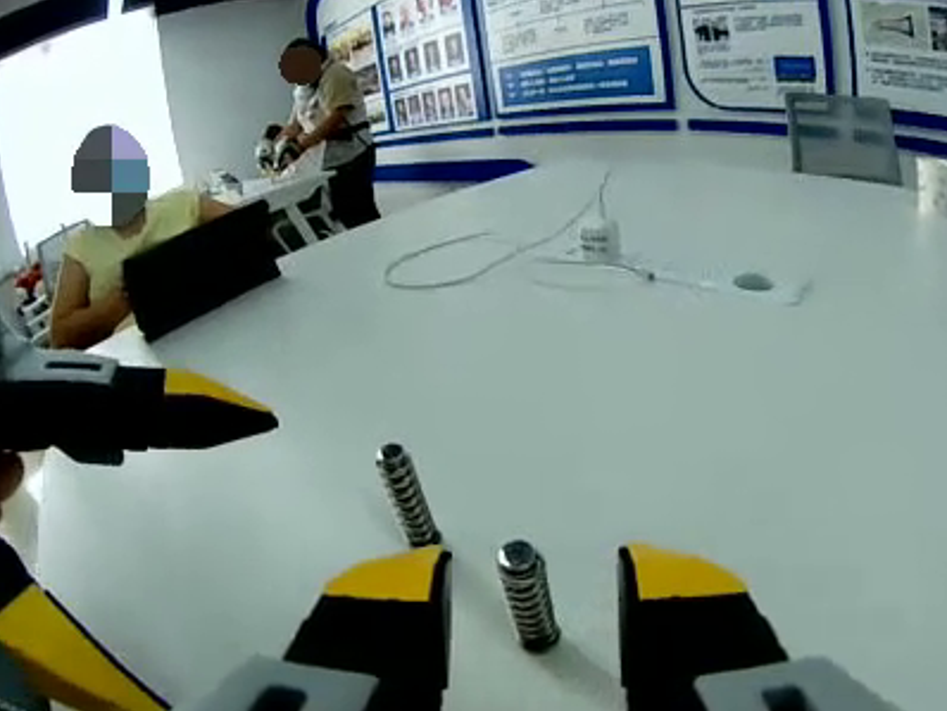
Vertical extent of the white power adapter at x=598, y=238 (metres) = 0.040
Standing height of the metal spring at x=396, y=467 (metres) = 0.056
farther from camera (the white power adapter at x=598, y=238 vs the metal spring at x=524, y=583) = white power adapter
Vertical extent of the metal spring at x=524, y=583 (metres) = 0.057
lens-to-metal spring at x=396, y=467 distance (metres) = 0.192
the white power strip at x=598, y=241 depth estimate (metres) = 0.510
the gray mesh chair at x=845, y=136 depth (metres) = 1.456
